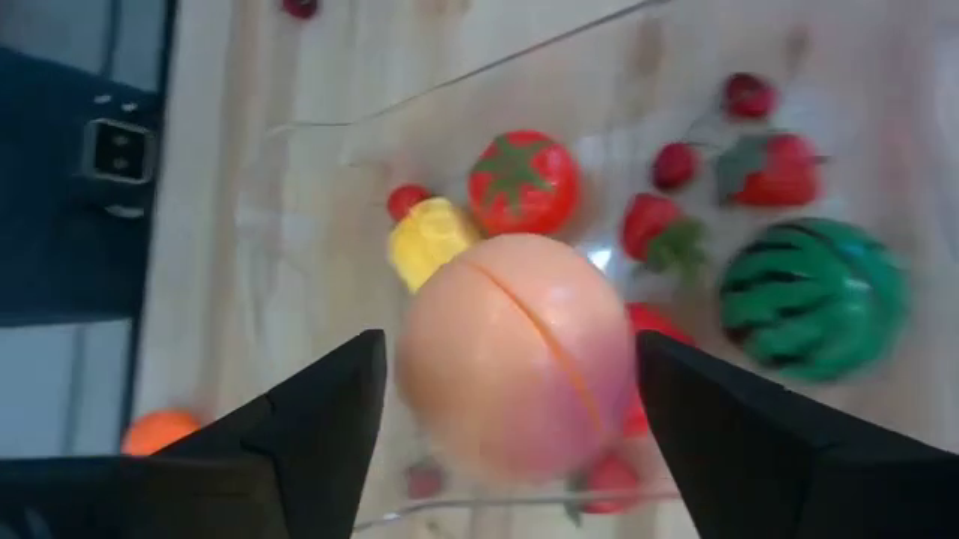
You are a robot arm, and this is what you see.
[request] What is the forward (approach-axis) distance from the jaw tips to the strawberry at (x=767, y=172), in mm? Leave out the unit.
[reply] 111
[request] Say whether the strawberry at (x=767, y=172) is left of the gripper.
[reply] no
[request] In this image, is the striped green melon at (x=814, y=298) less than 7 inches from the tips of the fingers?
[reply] yes
